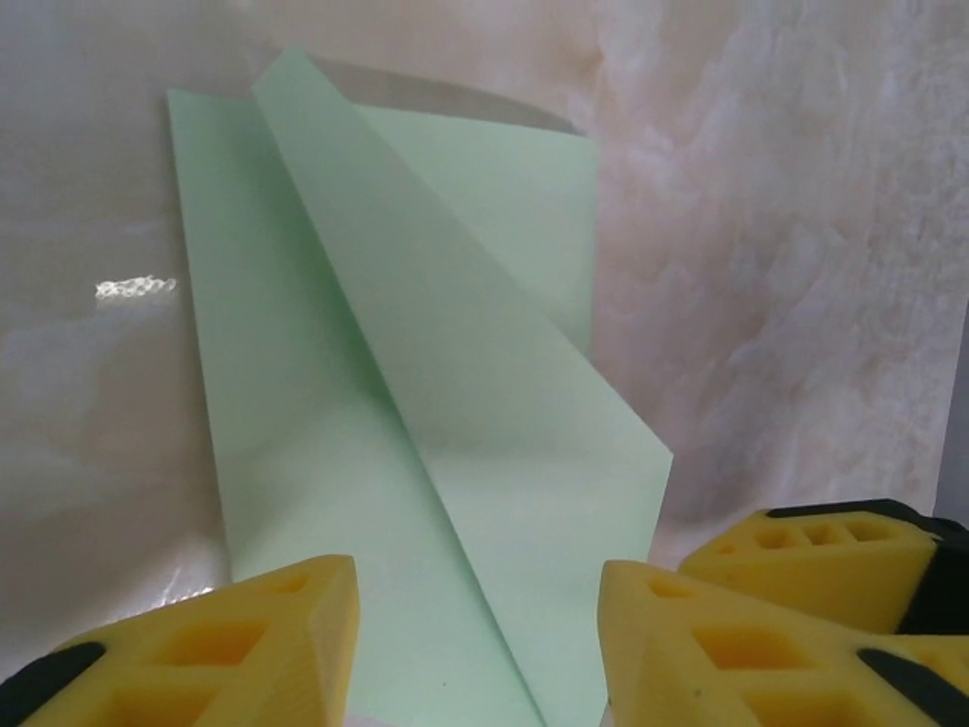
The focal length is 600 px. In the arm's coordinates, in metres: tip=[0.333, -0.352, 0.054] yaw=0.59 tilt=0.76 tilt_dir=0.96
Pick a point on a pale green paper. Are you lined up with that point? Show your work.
Pale green paper: pixel (321, 473)
Going straight down, the gripper lands at: (358, 509)
Gap right in the picture ≈ -0.007 m
Gap up in the picture ≈ 0.009 m
Picture right, in the arm's axes = (cos(yaw), sin(yaw)) = (cos(0.59), sin(0.59)) = (0.831, 0.556)
Picture up, in the arm's axes = (-sin(yaw), cos(yaw)) = (-0.556, 0.831)
Move = gap right × picture right + gap up × picture up = -0.007 × (0.831, 0.556) + 0.009 × (-0.556, 0.831) = (-0.011, 0.004) m
New position = tip + move = (0.333, -0.352) + (-0.011, 0.004) = (0.322, -0.348) m
Distance to move = √((-0.011)² + 0.004²) = 0.012 m
Lined up (within 0.02 m)? 0.012 < 0.02, so yes
